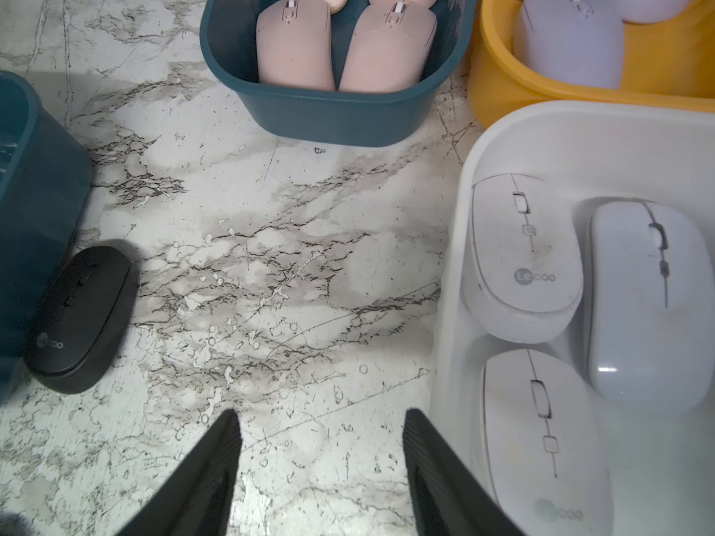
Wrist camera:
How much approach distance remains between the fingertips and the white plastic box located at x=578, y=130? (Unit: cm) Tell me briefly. The white plastic box located at x=578, y=130 is 11.0 centimetres ahead.
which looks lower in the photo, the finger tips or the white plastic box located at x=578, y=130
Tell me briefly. In the photo, the finger tips appear lower than the white plastic box located at x=578, y=130.
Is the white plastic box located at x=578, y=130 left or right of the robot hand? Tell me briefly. My answer: right.
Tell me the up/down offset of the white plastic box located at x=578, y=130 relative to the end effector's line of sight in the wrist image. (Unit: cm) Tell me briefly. Just 7.5 centimetres up.
